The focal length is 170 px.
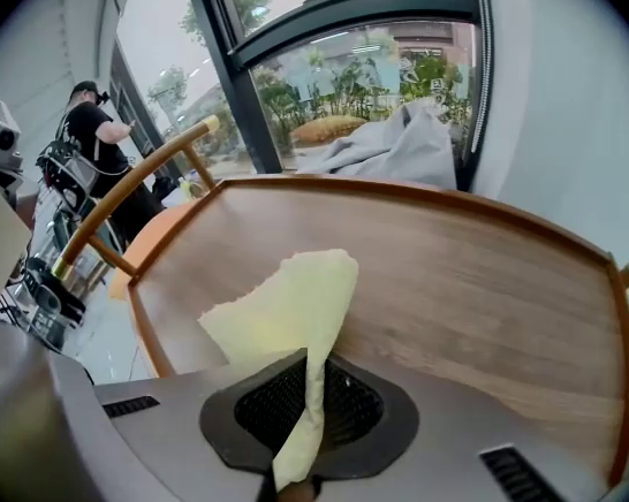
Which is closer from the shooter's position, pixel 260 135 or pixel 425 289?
pixel 425 289

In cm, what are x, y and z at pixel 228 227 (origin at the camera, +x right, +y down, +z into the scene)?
(-12.3, -3.5, 23.6)

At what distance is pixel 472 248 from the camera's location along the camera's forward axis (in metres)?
0.120

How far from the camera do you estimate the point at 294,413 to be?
7.6 cm

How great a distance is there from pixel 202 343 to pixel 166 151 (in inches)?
12.79

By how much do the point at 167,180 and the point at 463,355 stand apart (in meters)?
2.677

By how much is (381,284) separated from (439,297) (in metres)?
0.043

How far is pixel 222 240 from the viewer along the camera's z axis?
219 mm

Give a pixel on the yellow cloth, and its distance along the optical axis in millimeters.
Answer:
[282, 307], 121 millimeters

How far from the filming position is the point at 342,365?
80 mm

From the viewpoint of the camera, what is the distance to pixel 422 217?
15.6 centimetres

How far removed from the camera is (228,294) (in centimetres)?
15.7

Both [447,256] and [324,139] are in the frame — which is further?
[324,139]

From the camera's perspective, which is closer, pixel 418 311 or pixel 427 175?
pixel 418 311

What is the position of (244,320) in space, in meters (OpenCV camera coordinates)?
(-0.058, 0.057, 0.131)

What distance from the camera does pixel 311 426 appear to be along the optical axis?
7.9 centimetres

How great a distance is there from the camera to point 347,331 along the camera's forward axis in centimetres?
11.0

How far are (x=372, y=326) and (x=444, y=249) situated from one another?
91 millimetres
